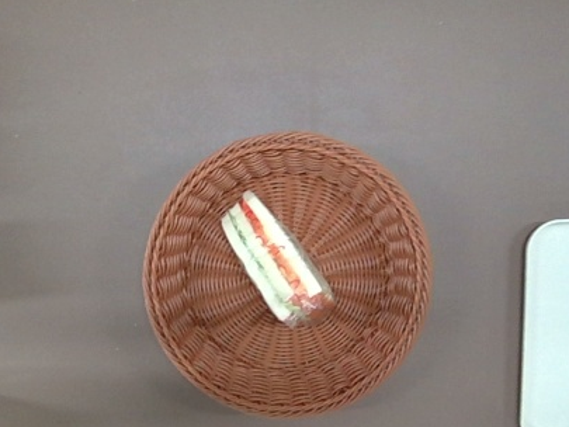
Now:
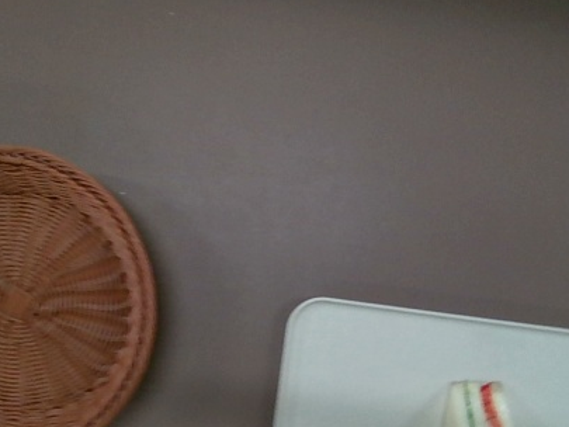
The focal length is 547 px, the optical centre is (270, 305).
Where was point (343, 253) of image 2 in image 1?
[565, 177]
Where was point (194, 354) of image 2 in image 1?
[444, 291]
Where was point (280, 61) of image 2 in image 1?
[490, 4]
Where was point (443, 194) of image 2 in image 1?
out of view
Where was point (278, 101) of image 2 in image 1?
[492, 45]
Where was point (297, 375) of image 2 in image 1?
[536, 292]
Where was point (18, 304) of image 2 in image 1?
hidden
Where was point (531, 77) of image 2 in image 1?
out of view
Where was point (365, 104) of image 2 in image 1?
out of view
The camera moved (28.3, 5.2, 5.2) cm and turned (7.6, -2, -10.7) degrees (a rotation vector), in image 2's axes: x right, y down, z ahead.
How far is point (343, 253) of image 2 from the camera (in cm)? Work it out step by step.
In image 1: (565, 177)
Lens distortion: small
Without the rotation = (565, 177) rotated by (-7.6, 2, 10.7) degrees = (597, 308)
Disparity in x = 597 - 343 = 254 px
Pixels from centre = 597 - 270 = 327 px
Depth = (focal length · move right - pixels from centre · move ahead) / disparity = (547 · 28.3 - 327 · 5.2) / 254 = (15480.1 - 1700.4) / 254 = 13779.7 / 254 = 54.3 cm
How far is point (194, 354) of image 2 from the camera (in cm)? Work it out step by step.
In image 1: (444, 291)
Lens distortion: small
Without the rotation = (444, 291) rotated by (-7.6, 2, 10.7) degrees = (460, 399)
Disparity in x = 460 - 194 = 266 px
Pixels from centre = 460 - 270 = 190 px
Depth = (focal length · move right - pixels from centre · move ahead) / disparity = (547 · 28.3 - 190 · 5.2) / 266 = (15480.1 - 988) / 266 = 14492.1 / 266 = 54.5 cm
